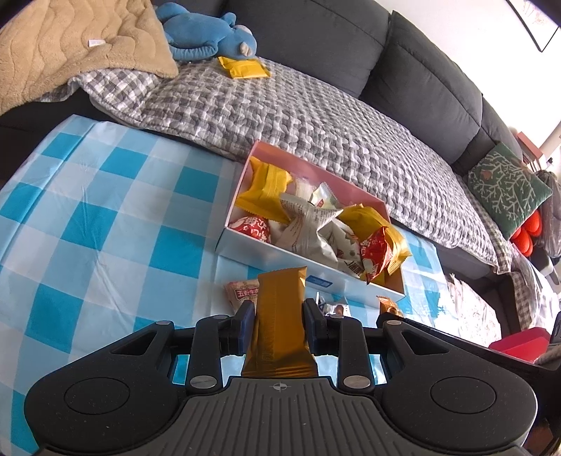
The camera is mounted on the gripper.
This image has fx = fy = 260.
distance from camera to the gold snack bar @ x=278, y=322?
roughly 5in
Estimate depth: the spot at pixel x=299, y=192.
roughly 15in
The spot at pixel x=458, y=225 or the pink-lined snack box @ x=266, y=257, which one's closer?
the pink-lined snack box @ x=266, y=257
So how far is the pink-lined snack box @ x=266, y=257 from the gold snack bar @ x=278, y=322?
roughly 6in
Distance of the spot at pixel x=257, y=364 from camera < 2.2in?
no
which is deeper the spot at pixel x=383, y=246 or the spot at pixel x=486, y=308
the spot at pixel x=486, y=308
